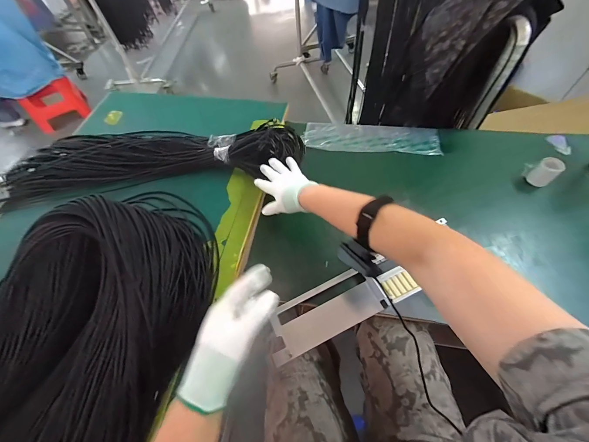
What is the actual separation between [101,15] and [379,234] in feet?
8.311

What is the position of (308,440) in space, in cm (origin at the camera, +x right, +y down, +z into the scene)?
(2.6, 40.5, 48.3)

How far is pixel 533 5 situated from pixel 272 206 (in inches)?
24.35

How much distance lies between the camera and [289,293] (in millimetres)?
561

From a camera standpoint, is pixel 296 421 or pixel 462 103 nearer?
pixel 296 421

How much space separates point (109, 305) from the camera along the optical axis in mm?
371

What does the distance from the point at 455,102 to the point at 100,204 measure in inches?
31.55

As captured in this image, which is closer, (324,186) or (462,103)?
(324,186)

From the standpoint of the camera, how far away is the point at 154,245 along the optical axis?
426mm

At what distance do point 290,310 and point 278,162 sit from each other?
0.983 feet

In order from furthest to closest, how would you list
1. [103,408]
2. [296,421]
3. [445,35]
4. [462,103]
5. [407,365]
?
[462,103] → [445,35] → [296,421] → [407,365] → [103,408]

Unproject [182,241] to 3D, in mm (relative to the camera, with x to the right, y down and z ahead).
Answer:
(-207, 38, 484)

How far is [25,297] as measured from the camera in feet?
1.292

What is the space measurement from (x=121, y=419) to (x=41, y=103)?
2529 millimetres

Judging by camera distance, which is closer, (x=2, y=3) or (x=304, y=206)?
(x=304, y=206)

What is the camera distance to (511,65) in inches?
21.10

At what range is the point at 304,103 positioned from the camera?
6.750 feet

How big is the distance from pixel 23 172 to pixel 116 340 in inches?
22.14

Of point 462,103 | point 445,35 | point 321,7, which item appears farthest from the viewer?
point 321,7

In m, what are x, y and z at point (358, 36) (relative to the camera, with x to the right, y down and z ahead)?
(0.259, -0.741, 1.051)

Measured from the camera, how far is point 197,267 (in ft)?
1.569

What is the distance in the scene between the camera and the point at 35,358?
398 millimetres

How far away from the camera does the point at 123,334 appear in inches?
14.47
